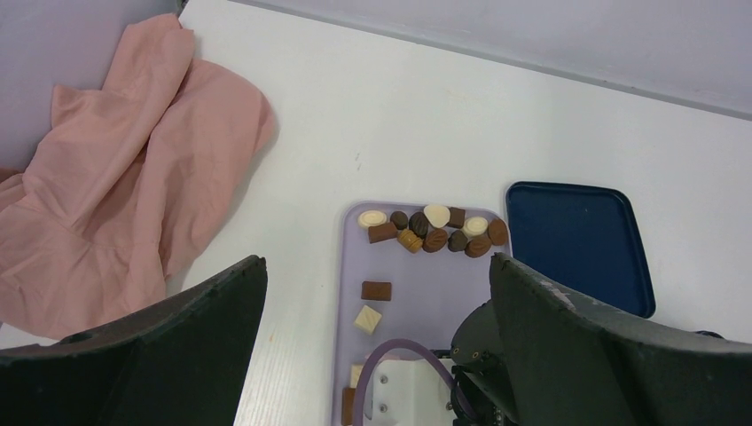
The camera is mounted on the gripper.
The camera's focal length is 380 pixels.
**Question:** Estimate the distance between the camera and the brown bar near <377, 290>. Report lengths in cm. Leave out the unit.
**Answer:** 45.3

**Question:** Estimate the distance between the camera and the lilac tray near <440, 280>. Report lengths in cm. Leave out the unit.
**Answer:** 47.9

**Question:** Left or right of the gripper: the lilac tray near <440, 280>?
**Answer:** right

